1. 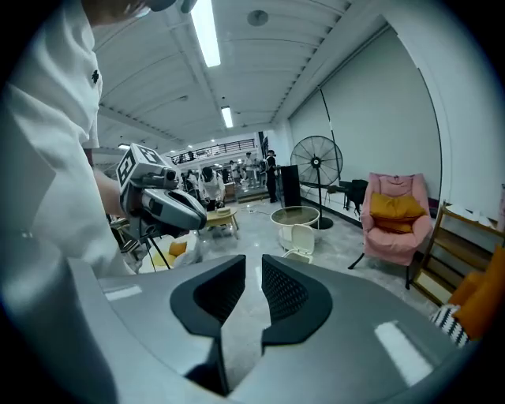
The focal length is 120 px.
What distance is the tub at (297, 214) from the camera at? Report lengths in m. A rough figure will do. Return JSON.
{"estimate_m": 1.7}
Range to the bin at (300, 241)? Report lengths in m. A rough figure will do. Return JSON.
{"estimate_m": 0.8}
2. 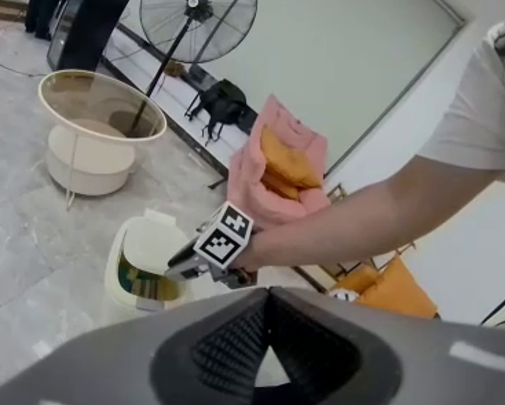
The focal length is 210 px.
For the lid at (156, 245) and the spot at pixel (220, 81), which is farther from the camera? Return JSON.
{"estimate": "spot at pixel (220, 81)"}
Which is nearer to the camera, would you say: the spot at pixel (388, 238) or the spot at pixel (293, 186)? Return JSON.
{"estimate": "spot at pixel (388, 238)"}
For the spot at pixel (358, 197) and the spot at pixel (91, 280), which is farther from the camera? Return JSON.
{"estimate": "spot at pixel (91, 280)"}
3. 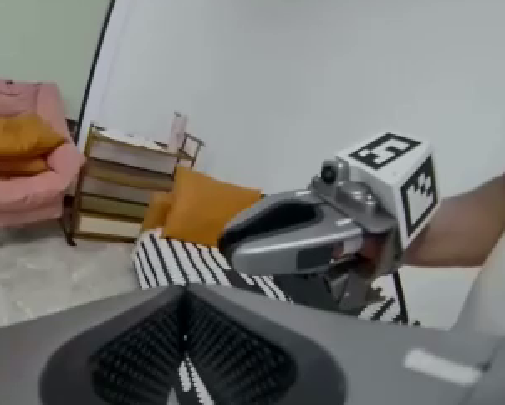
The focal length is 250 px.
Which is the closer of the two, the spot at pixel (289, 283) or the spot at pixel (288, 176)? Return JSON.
{"estimate": "spot at pixel (289, 283)"}
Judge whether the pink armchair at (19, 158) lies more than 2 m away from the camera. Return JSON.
{"estimate": false}
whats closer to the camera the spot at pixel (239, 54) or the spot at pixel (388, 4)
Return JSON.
{"estimate": "spot at pixel (388, 4)"}
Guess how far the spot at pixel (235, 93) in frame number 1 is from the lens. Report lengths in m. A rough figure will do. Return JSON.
{"estimate_m": 2.2}
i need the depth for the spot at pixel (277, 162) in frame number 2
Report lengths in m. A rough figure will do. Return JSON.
{"estimate_m": 1.2}
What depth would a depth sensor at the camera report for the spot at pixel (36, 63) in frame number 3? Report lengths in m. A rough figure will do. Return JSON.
{"estimate_m": 1.1}
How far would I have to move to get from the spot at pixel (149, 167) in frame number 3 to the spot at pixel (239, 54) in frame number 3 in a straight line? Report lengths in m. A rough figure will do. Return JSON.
{"estimate_m": 1.1}
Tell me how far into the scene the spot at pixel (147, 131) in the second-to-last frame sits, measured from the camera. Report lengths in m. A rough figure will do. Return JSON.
{"estimate_m": 1.0}
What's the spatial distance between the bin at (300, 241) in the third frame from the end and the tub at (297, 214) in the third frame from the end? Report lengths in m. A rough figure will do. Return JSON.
{"estimate_m": 0.9}
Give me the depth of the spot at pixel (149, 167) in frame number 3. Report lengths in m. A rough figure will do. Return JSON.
{"estimate_m": 1.7}
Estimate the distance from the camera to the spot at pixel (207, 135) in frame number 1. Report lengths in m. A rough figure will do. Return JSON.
{"estimate_m": 4.4}
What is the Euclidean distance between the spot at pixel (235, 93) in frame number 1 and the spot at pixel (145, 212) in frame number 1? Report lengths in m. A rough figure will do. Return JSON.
{"estimate_m": 3.2}
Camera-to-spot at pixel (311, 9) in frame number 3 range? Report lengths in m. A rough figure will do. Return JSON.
{"estimate_m": 1.4}
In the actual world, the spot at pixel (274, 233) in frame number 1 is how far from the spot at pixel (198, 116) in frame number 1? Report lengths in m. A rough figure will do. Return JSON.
{"estimate_m": 3.6}
